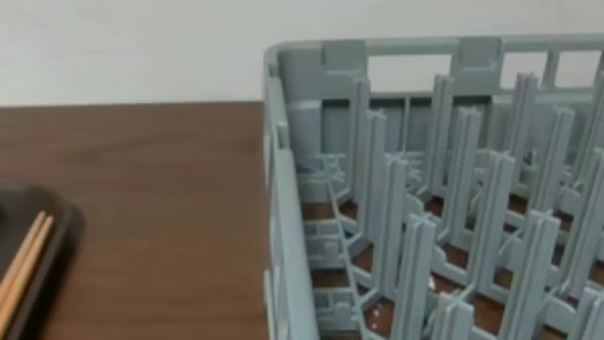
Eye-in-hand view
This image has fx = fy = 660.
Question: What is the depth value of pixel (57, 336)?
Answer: around 13.4 in

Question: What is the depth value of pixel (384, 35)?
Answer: around 23.6 in

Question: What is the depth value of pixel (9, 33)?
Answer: around 22.8 in

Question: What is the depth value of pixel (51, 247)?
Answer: around 15.6 in

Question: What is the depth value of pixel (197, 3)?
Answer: around 22.7 in

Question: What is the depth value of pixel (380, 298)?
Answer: around 14.3 in

